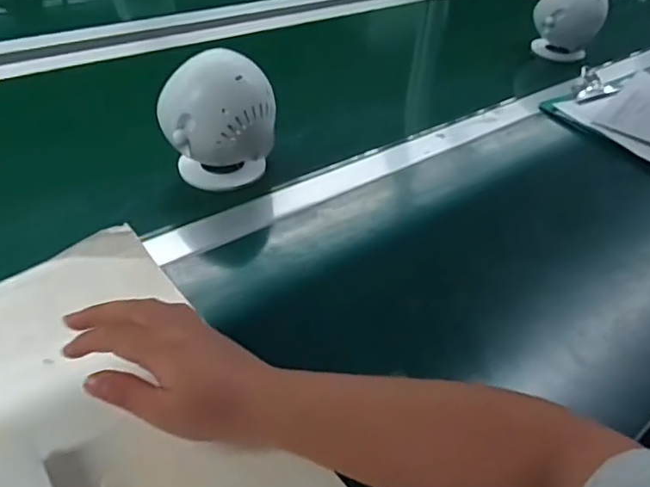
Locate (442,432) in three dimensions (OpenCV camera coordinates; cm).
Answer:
(7.1, 11.3, 33.6)

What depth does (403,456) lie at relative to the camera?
1.120ft

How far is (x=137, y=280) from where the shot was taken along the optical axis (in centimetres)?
47.6

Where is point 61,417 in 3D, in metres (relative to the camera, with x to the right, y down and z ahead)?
(-0.172, 0.114, 0.380)

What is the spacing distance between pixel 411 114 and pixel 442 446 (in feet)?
3.90

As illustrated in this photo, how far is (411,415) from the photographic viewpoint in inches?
13.57

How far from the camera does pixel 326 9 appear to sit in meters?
1.18

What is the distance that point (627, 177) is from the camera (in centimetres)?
62.2

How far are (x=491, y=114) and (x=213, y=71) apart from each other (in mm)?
410

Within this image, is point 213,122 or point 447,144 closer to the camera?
point 213,122

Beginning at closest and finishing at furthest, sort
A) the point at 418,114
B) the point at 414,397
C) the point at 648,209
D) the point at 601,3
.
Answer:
the point at 414,397, the point at 648,209, the point at 601,3, the point at 418,114

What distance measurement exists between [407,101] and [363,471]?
1.19 meters

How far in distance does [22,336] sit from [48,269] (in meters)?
0.06

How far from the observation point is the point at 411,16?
4.186ft

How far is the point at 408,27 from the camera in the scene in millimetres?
1298

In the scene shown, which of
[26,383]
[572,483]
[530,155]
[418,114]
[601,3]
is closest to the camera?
[572,483]

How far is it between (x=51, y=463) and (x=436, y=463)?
234mm

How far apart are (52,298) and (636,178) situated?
620mm

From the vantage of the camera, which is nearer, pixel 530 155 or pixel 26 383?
pixel 26 383

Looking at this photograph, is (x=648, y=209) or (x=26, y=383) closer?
(x=26, y=383)

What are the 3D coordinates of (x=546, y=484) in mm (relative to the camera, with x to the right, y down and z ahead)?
(121, 132, 303)

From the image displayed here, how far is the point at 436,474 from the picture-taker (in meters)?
0.33

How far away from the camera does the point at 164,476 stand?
357 millimetres
